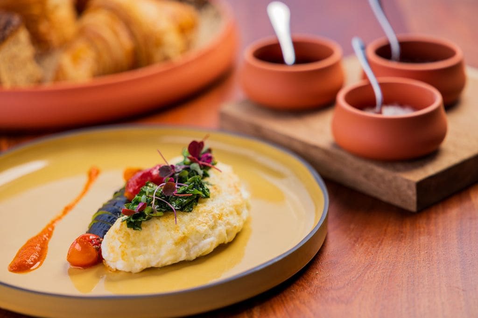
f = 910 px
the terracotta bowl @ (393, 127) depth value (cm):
58.4
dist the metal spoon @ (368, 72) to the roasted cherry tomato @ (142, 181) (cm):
18.1
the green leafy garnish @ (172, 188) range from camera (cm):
53.3
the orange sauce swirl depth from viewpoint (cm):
55.1
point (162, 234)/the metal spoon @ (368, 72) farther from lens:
metal spoon @ (368, 72)
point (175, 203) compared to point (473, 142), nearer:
point (175, 203)
